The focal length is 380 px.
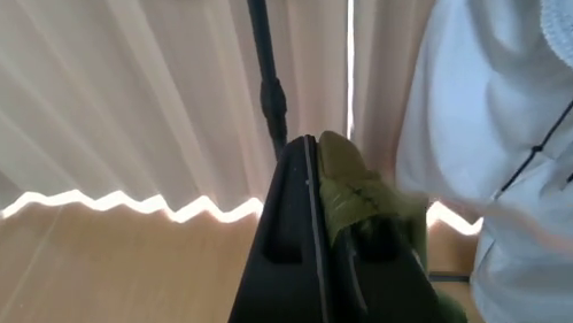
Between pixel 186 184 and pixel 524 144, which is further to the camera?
pixel 186 184

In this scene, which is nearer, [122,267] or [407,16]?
[407,16]

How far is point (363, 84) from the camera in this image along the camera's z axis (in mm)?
749

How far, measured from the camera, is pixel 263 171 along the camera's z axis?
114.8 centimetres

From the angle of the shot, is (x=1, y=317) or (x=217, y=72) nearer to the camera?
(x=217, y=72)

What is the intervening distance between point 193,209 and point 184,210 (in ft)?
0.118

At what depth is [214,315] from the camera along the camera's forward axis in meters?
1.144

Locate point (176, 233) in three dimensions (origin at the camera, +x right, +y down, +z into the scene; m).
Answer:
(-0.392, 0.257, 1.317)

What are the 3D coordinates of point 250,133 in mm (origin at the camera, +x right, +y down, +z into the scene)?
(-96, -74, 1001)

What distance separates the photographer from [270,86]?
462mm

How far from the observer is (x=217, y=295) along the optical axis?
46.23 inches

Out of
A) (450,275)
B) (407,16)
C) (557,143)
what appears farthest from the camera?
(450,275)

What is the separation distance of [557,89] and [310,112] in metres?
0.556

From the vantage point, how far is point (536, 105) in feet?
1.495

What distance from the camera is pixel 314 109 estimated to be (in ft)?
2.955

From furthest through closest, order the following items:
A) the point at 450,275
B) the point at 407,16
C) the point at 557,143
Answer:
the point at 450,275
the point at 407,16
the point at 557,143

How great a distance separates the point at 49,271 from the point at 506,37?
1512mm

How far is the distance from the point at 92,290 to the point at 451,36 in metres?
1.303

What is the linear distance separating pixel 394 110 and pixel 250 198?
0.694 metres

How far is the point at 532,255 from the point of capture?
529mm

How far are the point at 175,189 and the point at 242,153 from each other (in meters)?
0.309

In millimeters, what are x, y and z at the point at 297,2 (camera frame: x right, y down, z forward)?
(20, -286, 671)

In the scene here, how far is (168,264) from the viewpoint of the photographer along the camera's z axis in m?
1.258
